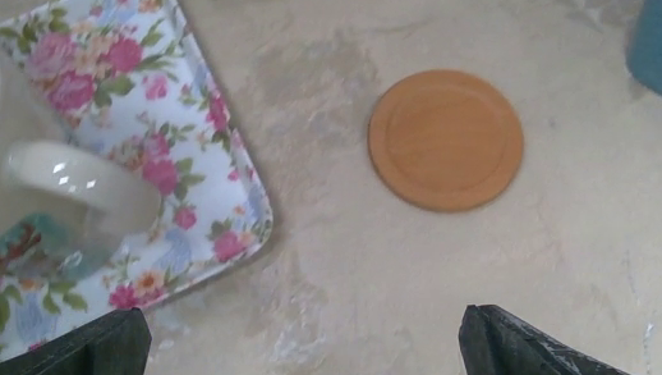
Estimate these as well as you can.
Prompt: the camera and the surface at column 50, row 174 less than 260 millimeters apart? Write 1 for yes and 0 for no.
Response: 1

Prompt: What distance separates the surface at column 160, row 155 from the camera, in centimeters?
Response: 33.2 centimeters

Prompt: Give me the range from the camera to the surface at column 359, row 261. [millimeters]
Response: 305 millimeters

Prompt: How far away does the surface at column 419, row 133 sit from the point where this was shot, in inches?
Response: 12.8 inches

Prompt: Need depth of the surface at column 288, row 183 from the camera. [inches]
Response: 12.8 inches

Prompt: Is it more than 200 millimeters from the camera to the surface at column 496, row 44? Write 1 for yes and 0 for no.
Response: 1

